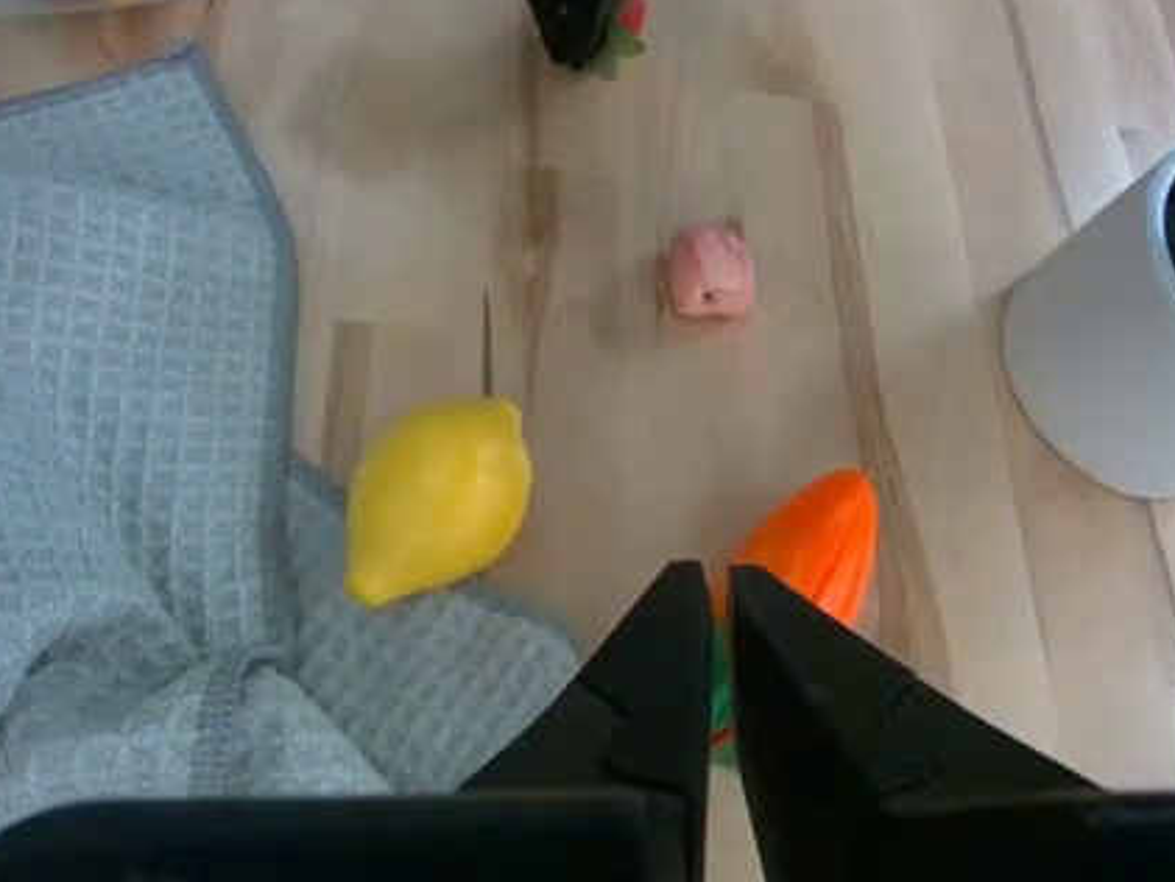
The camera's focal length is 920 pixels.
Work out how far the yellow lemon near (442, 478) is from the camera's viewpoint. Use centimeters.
Around 22.1 cm.
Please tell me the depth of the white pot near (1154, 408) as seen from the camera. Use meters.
Somewhere near 0.276 m.
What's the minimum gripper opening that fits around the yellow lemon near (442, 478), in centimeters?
Maybe 4.4 cm.
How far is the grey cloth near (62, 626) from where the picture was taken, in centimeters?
17.2 cm from the camera.
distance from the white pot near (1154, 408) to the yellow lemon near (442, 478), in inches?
I'd say 8.3 in.
